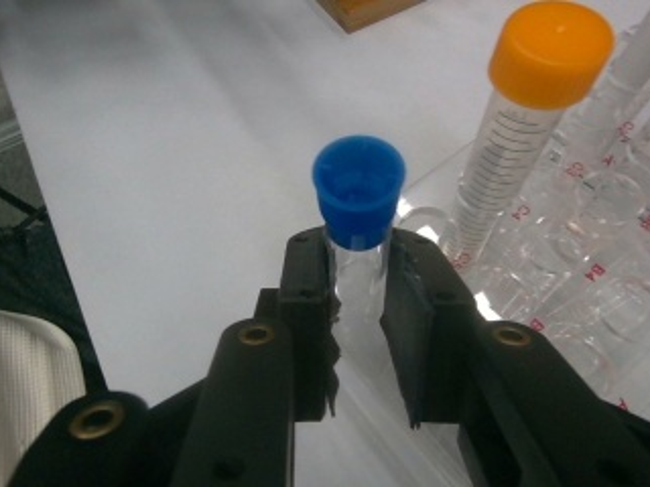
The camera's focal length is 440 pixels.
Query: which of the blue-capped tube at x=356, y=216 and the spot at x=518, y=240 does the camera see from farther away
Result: spot at x=518, y=240
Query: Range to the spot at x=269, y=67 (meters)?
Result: 0.263
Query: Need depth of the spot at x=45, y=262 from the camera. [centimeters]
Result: 28.4
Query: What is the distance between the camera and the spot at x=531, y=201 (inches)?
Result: 5.1
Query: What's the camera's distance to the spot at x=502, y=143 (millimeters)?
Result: 104
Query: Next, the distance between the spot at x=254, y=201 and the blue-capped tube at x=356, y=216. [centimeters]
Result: 15.8
